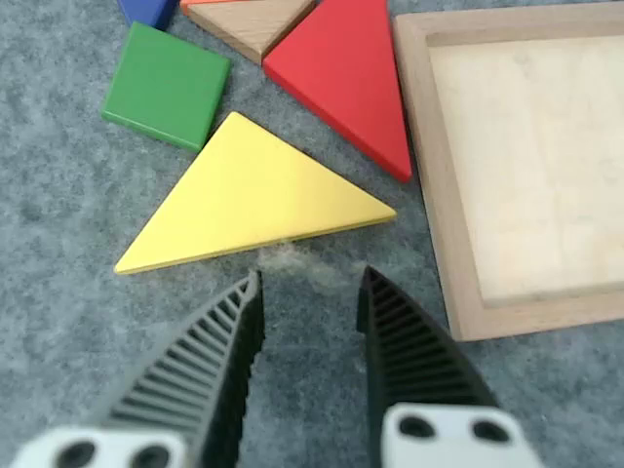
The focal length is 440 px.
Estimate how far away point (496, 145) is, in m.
0.166
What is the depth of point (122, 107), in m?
0.151
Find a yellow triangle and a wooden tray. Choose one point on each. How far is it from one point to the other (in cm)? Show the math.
Yellow triangle: pixel (249, 200), depth ≈ 14.8 cm
Wooden tray: pixel (429, 175), depth ≈ 16.0 cm
Difference across the image ≈ 6.5 cm
Depth difference = 16.0 - 14.8 = 1.2 cm
Distance = √(difference across the image² + depth difference²) = √(6.5² + 1.2²) = 6.6 cm
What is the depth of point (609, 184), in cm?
16.9
